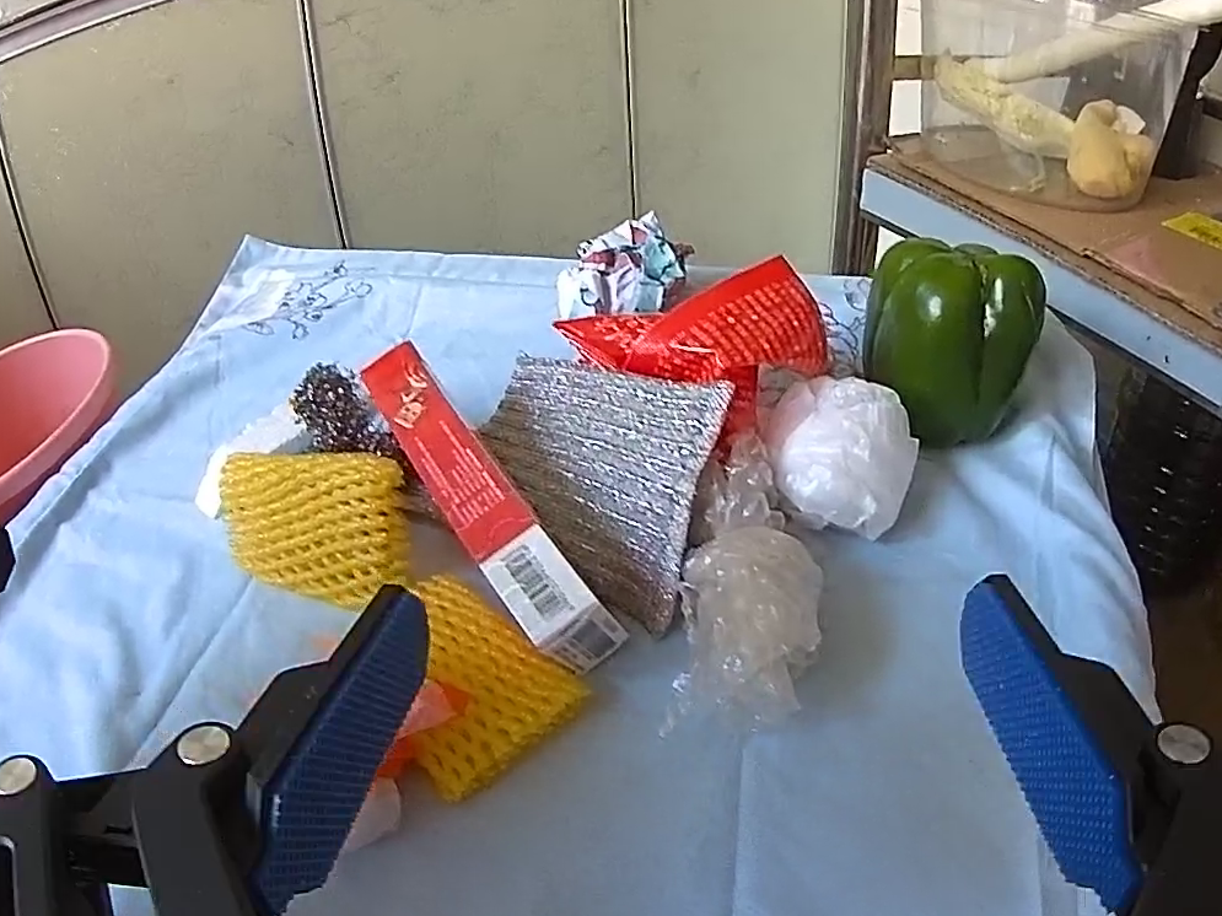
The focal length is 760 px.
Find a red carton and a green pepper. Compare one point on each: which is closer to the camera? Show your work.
Red carton: pixel (490, 516), depth ≈ 22.9 cm
Green pepper: pixel (953, 328), depth ≈ 29.2 cm
Compare the depths: 22.9 < 29.2
Answer: red carton
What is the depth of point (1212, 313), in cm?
35.0
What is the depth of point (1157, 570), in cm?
65.4
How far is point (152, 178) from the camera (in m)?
0.662
